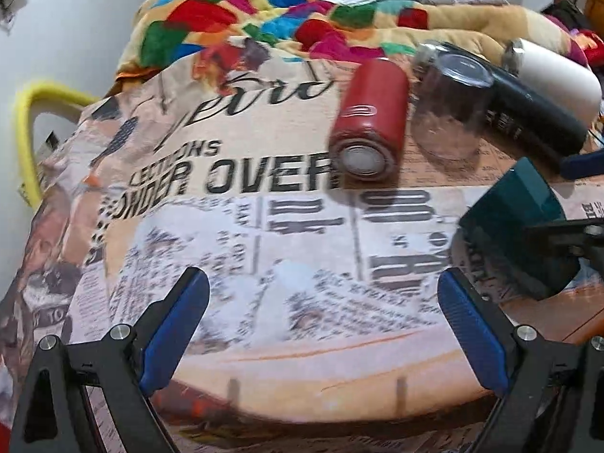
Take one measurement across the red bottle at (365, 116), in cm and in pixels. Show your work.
Physical size ≈ 5.3 cm
Edge pixels: (339, 109), (405, 128)
Apparent size = √((405 - 339)² + (128 - 109)²) = 69 px
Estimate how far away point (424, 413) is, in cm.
14.1
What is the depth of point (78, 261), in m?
0.258
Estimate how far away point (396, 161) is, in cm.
21.3
